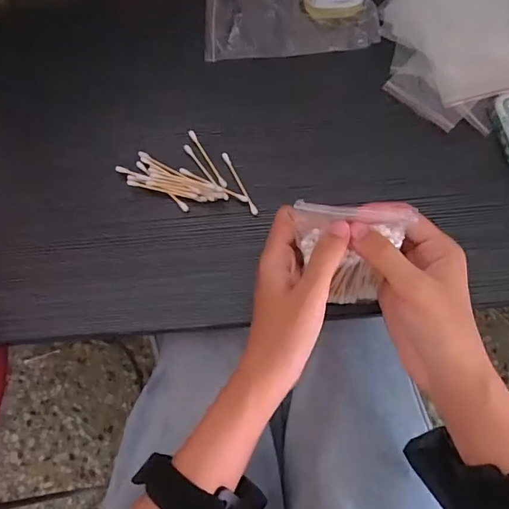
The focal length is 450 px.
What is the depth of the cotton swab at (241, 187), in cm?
40.2
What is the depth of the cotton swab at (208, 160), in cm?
41.5
